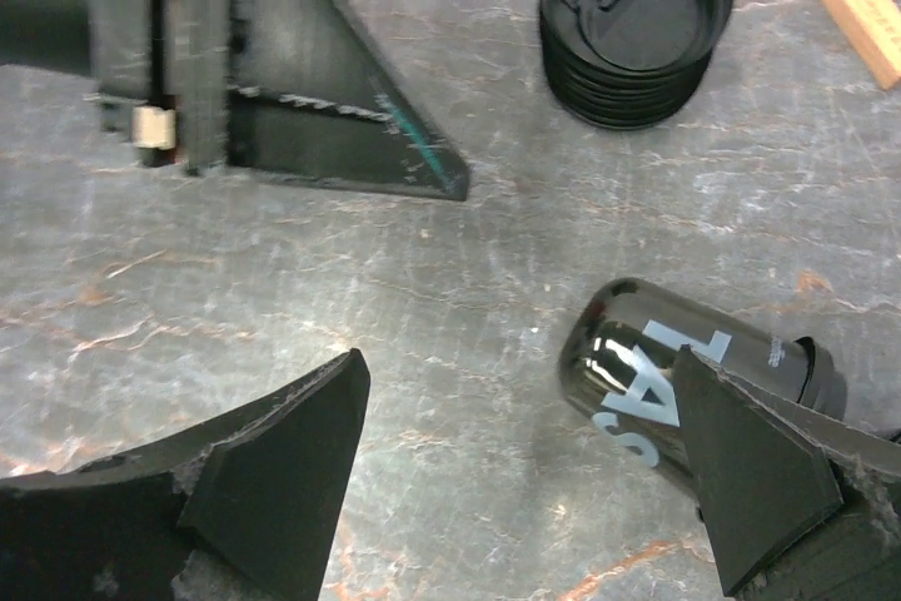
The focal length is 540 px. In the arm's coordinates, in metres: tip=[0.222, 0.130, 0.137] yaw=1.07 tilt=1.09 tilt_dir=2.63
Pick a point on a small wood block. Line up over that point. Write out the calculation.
Small wood block: at (154, 119)
Going straight down, the gripper lands at: (520, 387)
Offset right in the image ≈ -0.089 m
Offset up in the image ≈ 0.056 m
Image right, in the arm's axes = (cos(yaw), sin(yaw)) = (cos(1.07), sin(1.07)) = (0.480, 0.877)
Image up, in the arm's axes = (-sin(yaw), cos(yaw)) = (-0.877, 0.480)
Move = offset right × image right + offset up × image up = -0.089 × (0.480, 0.877) + 0.056 × (-0.877, 0.480) = (-0.092, -0.051) m
New position = tip + move = (0.222, 0.130) + (-0.092, -0.051) = (0.130, 0.079) m
Length of the move = √((-0.092)² + (-0.051)²) = 0.105 m
Lined up to begin with (within 0.02 m)? 0.105 ≥ 0.02, so no
